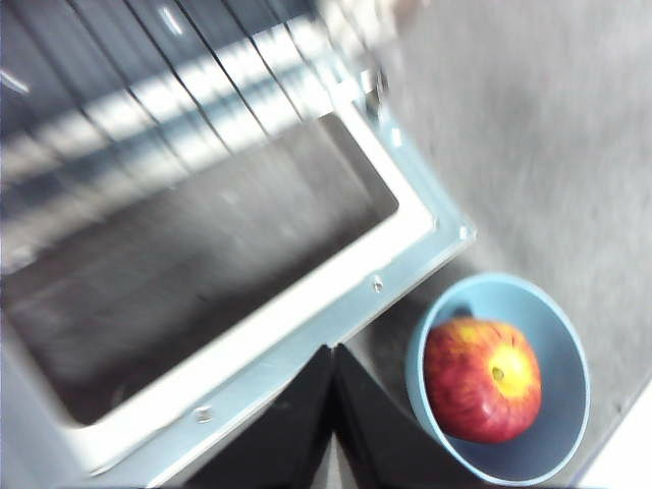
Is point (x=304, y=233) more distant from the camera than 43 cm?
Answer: No.
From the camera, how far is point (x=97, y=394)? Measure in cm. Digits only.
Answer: 25.8
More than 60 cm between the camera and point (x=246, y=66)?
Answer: No.
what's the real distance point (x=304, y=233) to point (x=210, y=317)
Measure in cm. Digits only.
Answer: 8.5
